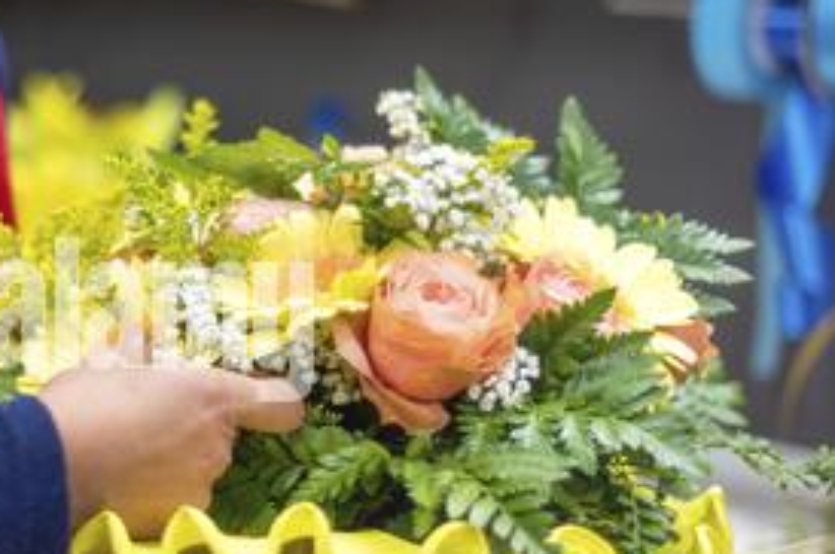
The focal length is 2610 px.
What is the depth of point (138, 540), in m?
1.13
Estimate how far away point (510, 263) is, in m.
1.21
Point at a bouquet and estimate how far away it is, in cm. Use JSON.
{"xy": [412, 397], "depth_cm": 115.7}
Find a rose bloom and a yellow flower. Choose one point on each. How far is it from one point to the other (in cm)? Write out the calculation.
Rose bloom: at (431, 336), depth: about 112.8 cm
Yellow flower: at (604, 266), depth: about 121.3 cm
Difference across the image: about 9.6 cm
Depth difference = 121.3 - 112.8 = 8.5 cm
Total distance = sqrt(difference across the image^2 + depth difference^2) = sqrt(9.6^2 + 8.5^2) = 12.8 cm
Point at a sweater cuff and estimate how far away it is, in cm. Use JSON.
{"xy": [31, 512], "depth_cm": 107.6}
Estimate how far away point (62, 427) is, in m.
1.09
